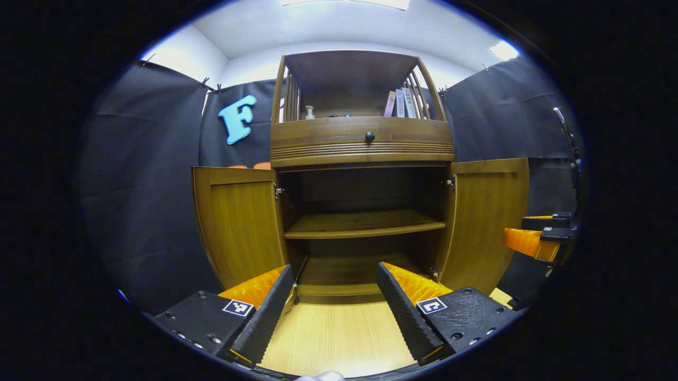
<question>distance camera the small dark knob at (369, 136)
Options: 0.406 metres | 0.607 metres | 0.906 metres</question>
<answer>0.406 metres</answer>
<question>The single shelf at (363, 225) — depth?
Options: 0.538 metres | 0.065 metres | 0.265 metres | 0.131 metres</question>
<answer>0.538 metres</answer>
<question>Check the photo: how much farther is the point at (209, 161) than the point at (270, 193)?
Options: 0.314 metres | 0.633 metres | 1.275 metres</question>
<answer>0.314 metres</answer>
<question>Not the pixel distance, the real one: how far is the single shelf at (363, 225) from the small bottle at (310, 112)?
Options: 0.401 metres | 0.589 metres</question>
<answer>0.589 metres</answer>
